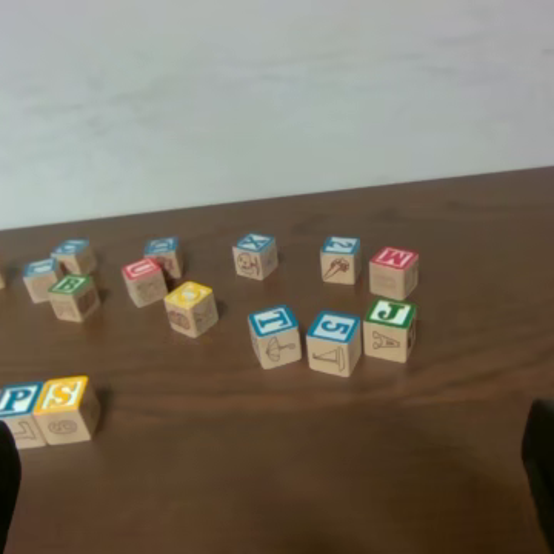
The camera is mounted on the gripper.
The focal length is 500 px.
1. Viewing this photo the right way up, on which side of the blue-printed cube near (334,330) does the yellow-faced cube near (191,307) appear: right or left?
left
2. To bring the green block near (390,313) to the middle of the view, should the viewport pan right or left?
right
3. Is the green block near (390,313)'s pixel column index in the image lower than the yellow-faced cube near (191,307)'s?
no
